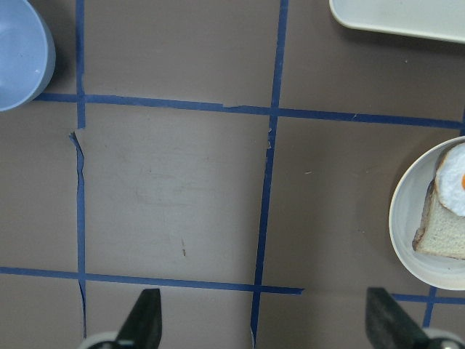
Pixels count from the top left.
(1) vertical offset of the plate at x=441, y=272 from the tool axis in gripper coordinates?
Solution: Down: 10.2 centimetres.
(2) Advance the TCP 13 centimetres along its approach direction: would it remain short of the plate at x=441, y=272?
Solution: Yes.
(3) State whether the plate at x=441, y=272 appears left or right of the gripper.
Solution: Right.
